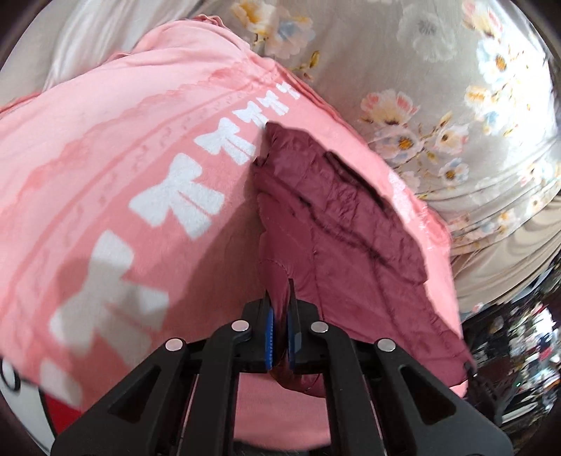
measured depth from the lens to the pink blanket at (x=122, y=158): 20.1 centimetres
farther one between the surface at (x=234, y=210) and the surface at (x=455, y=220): The surface at (x=455, y=220)
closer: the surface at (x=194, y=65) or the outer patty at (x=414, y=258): No outer patty in view
